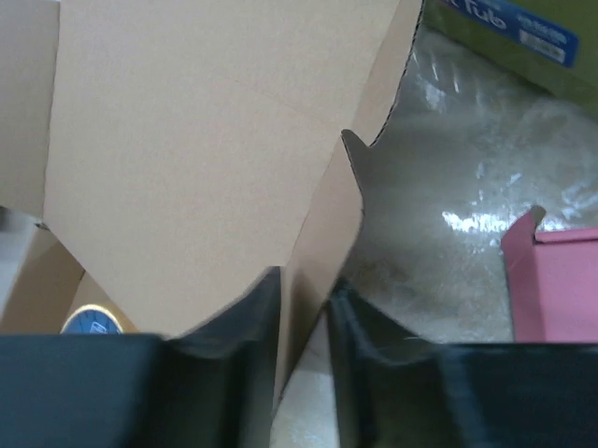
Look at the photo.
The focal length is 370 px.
I'd like to know the distance between the spot at column 221, row 224 and the spot at column 371, row 234. I need it in cm.
Answer:
10.0 centimeters
Of the spot at column 567, row 69 and the spot at column 78, row 416, which lies nearer to the camera?
Answer:
the spot at column 78, row 416
Give the depth of the spot at column 517, row 379 relative to the camera. I need it in cm.
Answer:
3.1 centimeters
What's the depth to the spot at column 243, row 46? I need it in cm.
Answer:
17.2 centimeters
Going by depth from the camera, is the spot at column 371, row 234 the nearer one relative to the spot at column 221, row 224?
Answer:
no
Where along the depth axis is the spot at column 85, row 201, counting from the camera? I need it in cm.
Answer:
27.4 centimeters
